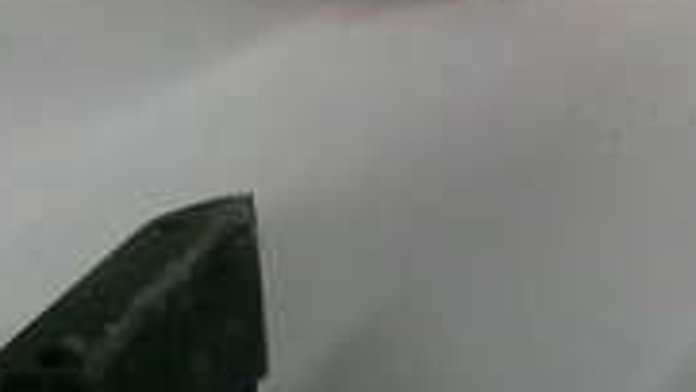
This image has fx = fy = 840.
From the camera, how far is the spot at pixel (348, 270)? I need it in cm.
12.7 centimetres.
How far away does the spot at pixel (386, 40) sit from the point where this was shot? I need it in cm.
14.4 centimetres.
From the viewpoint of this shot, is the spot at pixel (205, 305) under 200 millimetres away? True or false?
True.
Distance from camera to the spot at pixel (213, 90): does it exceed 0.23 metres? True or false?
False.
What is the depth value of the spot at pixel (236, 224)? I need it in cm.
9.1 centimetres.
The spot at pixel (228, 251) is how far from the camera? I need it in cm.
8.8 centimetres.
